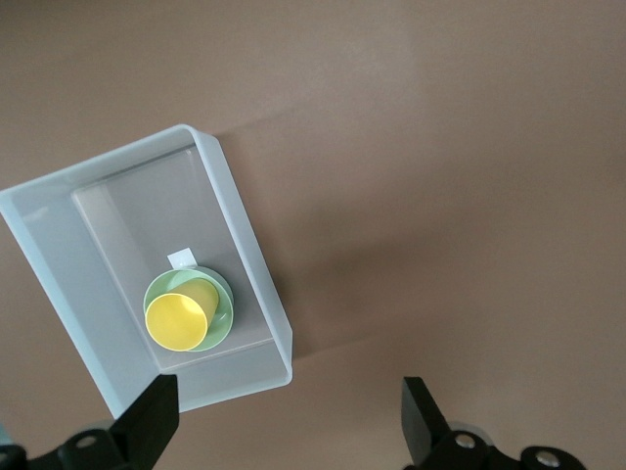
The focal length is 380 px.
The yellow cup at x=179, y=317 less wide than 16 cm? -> yes
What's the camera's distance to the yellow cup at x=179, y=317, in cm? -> 45.7 cm
